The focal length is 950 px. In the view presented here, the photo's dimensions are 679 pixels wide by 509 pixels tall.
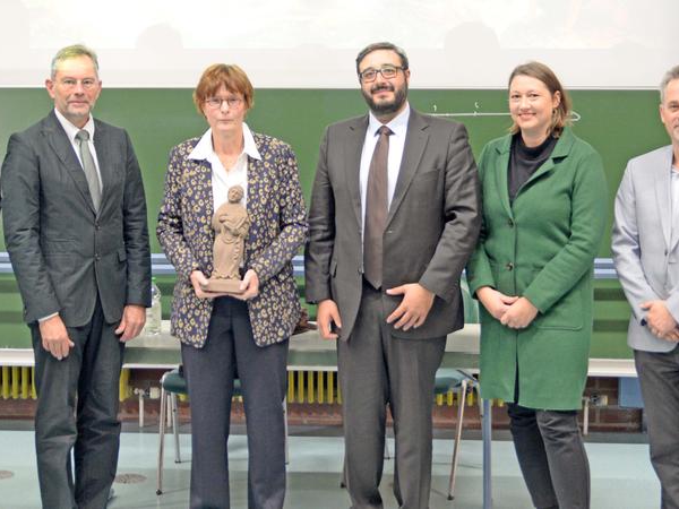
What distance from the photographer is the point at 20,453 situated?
4.59 m

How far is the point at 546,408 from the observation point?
9.80 feet

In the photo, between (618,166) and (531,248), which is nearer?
(531,248)

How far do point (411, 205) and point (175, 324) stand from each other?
2.84 feet

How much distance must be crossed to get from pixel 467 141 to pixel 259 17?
2177mm

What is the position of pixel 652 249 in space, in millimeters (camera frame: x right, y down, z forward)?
(985, -16, 3023)

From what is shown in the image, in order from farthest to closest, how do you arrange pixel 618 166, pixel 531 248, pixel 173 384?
pixel 618 166 → pixel 173 384 → pixel 531 248

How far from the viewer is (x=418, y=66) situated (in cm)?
495

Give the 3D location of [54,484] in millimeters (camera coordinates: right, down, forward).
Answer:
(-961, 778, 3161)

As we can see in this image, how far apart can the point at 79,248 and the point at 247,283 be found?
0.60 m

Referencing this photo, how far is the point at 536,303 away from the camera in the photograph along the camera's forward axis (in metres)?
2.97

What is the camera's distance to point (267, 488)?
124 inches

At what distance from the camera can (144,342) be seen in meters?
3.50

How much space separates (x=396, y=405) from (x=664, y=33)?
2.84 m

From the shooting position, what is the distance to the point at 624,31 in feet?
16.1

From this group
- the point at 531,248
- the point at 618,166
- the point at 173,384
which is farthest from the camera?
the point at 618,166

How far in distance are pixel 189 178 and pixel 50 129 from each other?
510 mm

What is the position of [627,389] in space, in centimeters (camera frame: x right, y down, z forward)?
(151, 71, 504)

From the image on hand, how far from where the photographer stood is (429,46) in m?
4.94

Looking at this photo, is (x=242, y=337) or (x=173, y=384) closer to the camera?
(x=242, y=337)

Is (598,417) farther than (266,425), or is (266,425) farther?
(598,417)

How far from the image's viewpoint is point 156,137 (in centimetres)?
489

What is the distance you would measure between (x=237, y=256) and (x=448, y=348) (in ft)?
3.05
